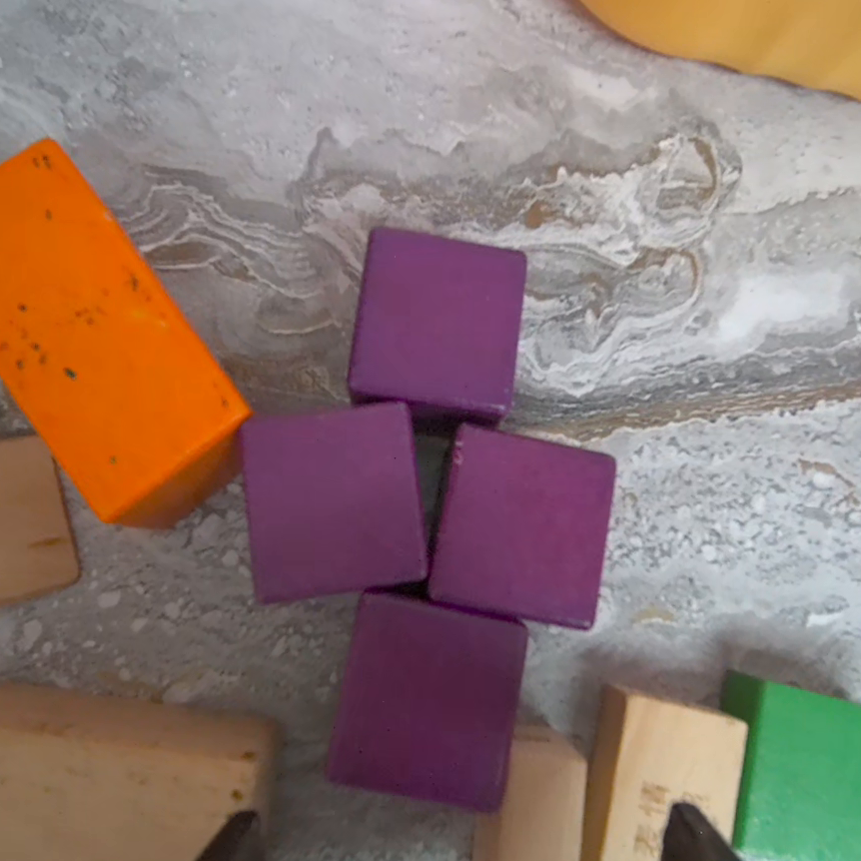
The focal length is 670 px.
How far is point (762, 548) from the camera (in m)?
0.151
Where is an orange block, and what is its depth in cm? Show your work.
Pixel: (76, 326)
Endpoints: (11, 394), (163, 286)
Size in pixels = √((163 - 11)² + (394 - 286)²) = 186 px
Actual size ≈ 3.0 cm
Depth = focal length × actual size / size in pixels = 670 × 3.0 / 186 = 10.8 cm
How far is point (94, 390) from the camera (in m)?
0.112
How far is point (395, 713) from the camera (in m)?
0.110
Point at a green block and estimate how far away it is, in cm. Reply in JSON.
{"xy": [812, 775], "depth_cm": 13.0}
